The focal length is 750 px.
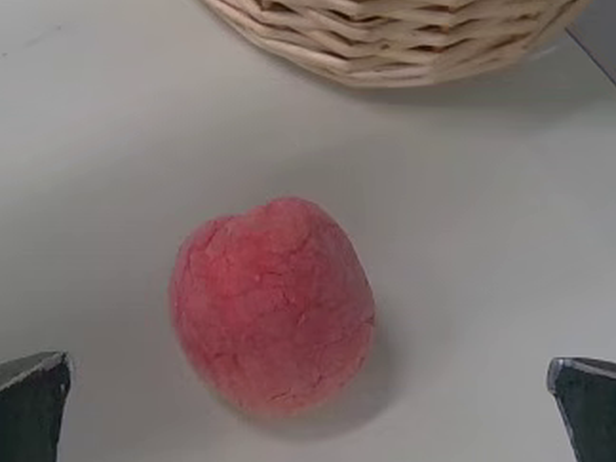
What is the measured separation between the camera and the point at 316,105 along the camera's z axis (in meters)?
0.290

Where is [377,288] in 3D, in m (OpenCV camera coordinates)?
(0.023, 0.020, 0.256)

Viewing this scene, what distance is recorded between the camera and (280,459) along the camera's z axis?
0.219 meters

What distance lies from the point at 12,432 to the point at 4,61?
22.8cm

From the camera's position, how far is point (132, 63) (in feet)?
0.929

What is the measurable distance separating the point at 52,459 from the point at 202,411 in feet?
0.442

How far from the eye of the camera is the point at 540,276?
275 mm

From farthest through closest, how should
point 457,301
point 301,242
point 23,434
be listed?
point 457,301 → point 301,242 → point 23,434

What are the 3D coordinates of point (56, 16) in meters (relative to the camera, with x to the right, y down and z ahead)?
(-0.096, -0.082, 0.288)

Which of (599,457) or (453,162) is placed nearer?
(599,457)

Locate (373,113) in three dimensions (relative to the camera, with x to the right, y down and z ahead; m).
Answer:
(0.025, -0.045, 0.294)

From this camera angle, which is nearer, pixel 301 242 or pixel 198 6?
pixel 301 242

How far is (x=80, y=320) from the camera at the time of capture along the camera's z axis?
228 millimetres

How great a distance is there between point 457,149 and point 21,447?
24.0 cm

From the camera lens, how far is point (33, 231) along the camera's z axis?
0.241m

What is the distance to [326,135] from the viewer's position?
28.4 centimetres

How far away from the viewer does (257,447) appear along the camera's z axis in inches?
8.64

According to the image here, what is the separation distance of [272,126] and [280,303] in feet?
0.339

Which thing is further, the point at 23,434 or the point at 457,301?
the point at 457,301

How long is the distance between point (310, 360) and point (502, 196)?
12.2 cm

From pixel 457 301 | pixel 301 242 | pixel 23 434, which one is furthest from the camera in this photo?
pixel 457 301

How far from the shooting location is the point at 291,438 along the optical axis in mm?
223

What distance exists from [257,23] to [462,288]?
0.405 ft
